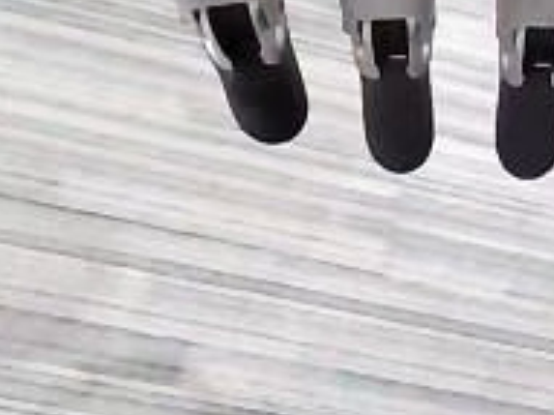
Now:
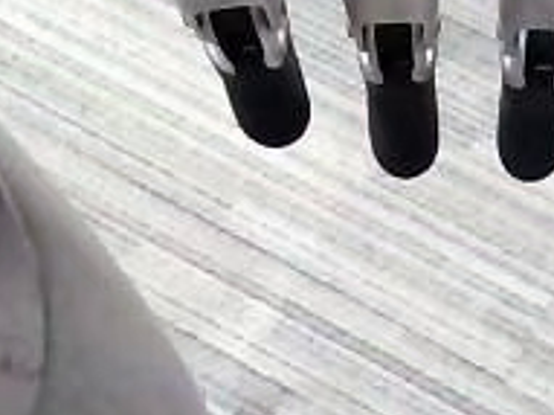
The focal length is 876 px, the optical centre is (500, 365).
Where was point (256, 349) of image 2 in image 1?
[139, 312]
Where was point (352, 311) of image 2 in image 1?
[220, 251]
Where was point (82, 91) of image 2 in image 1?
out of view
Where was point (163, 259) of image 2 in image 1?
[10, 252]
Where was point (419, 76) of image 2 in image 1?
on the gripper
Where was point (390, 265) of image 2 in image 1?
[241, 198]
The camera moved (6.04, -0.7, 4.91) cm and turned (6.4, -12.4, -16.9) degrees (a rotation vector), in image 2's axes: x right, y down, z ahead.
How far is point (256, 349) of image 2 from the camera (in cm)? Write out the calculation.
Match in image 1: (139, 312)
Lens distortion: small
Corrected for the turn = (139, 312) rotated by (-6.4, 12.4, 16.9) degrees = (359, 340)
Shift in x = 359 − 256 = 103 px
Pixels from centre = 359 − 500 = -141 px
Depth = (focal length × move right − pixels from centre × move ahead) / shift = (876 × 6.04 − (-141) × 4.91) / 103 = (5291.04 − (-692.31)) / 103 = 5983.35 / 103 = 58.1 cm
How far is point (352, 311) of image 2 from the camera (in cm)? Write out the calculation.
Match in image 1: (220, 251)
Lens distortion: small
Corrected for the turn = (220, 251) rotated by (-6.4, 12.4, 16.9) degrees = (446, 306)
Shift in x = 446 − 352 = 94 px
Pixels from centre = 446 − 500 = -54 px
Depth = (focal length × move right − pixels from centre × move ahead) / shift = (876 × 6.04 − (-54) × 4.91) / 94 = (5291.04 − (-265.14)) / 94 = 5556.18 / 94 = 59.1 cm
